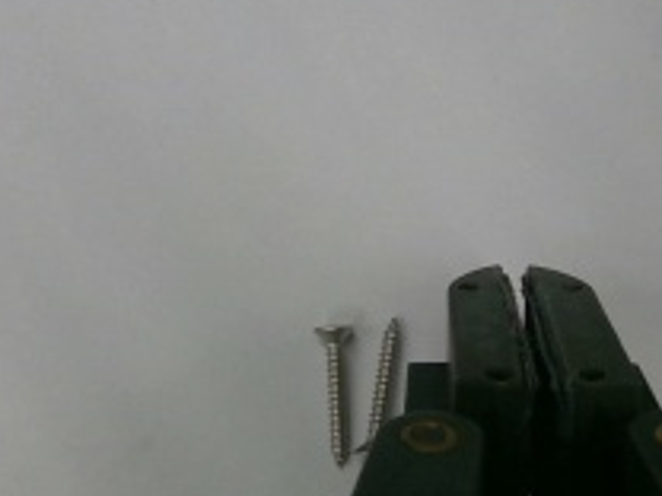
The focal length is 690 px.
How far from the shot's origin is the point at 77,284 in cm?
14.0

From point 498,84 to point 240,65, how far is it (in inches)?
1.99

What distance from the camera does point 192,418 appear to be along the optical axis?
129 millimetres

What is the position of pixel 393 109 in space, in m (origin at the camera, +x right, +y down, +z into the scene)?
(0.012, -0.026, 0.133)

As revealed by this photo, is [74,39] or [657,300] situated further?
[74,39]

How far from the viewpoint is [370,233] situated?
12.9 centimetres

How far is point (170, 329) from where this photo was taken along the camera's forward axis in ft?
0.44

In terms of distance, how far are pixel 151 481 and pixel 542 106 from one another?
9.9cm

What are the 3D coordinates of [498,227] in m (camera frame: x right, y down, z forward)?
(0.031, -0.004, 0.123)

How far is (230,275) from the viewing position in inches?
5.26

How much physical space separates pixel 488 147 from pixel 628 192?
1.06 inches

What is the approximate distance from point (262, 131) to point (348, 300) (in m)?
0.04

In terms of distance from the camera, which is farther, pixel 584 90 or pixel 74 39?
pixel 74 39

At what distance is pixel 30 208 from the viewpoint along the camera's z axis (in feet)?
0.48

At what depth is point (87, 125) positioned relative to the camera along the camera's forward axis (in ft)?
0.48

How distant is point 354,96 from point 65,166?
0.190 feet

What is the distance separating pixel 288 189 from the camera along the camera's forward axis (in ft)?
0.44

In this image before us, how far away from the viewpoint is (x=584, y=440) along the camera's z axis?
69 mm

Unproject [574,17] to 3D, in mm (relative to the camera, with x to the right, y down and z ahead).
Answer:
(47, -44, 129)

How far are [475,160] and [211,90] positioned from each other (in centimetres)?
5.4

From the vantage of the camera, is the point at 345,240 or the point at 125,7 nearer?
the point at 345,240
